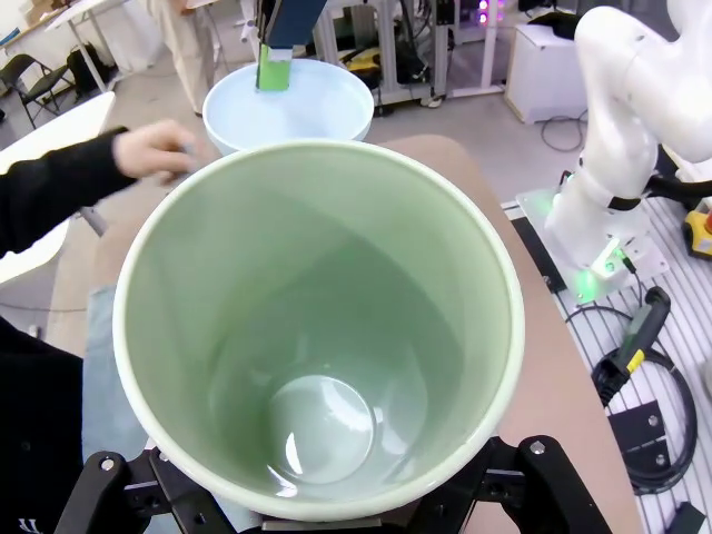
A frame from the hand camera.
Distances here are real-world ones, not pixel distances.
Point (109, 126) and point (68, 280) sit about 1.37 m from each other.
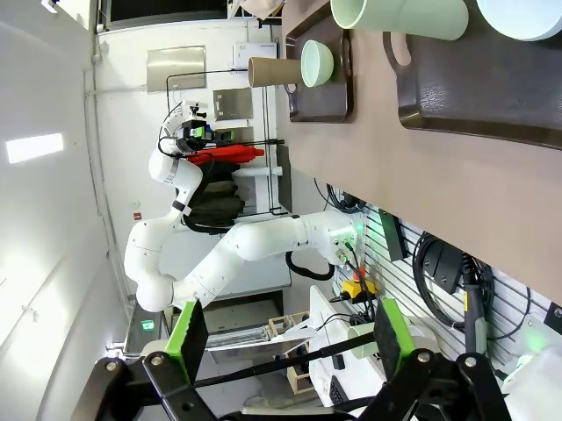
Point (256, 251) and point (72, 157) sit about 3.23 m from each other.
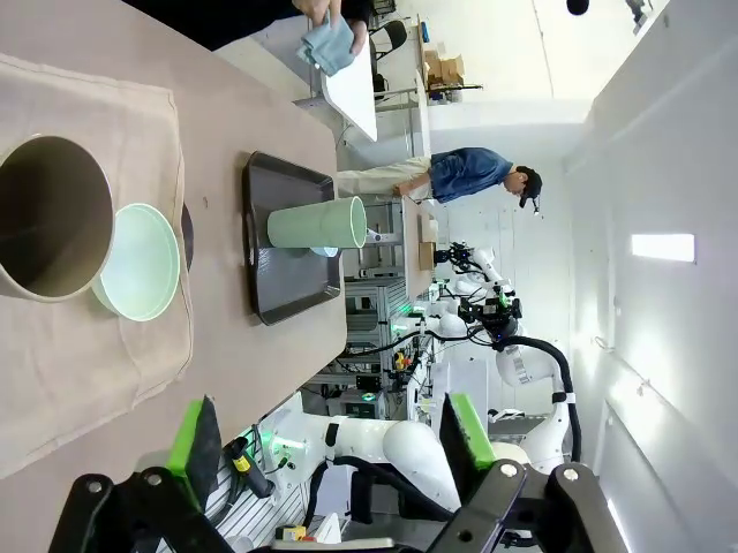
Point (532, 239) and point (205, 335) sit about 4.66 m from each other.
